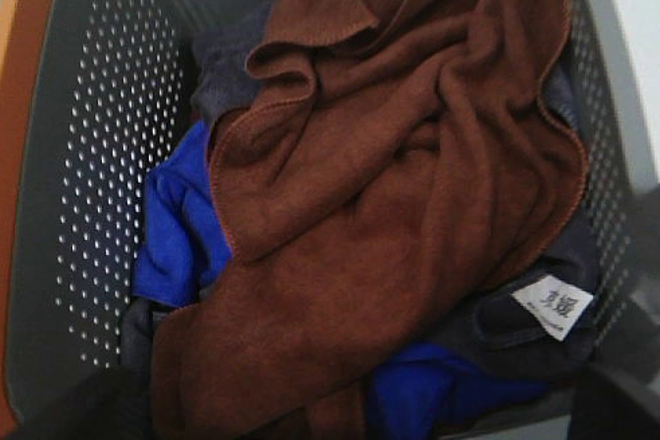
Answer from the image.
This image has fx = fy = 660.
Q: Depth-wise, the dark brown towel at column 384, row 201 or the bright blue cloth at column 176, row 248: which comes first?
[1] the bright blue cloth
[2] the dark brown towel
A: 2
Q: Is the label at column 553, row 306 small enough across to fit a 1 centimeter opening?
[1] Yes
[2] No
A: 2
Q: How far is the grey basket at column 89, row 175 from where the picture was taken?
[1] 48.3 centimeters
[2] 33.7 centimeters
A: 2
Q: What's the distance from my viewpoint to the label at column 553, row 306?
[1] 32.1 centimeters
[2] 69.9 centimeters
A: 1
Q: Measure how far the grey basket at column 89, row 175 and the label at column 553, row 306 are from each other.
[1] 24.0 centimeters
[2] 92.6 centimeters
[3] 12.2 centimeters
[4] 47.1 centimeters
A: 1
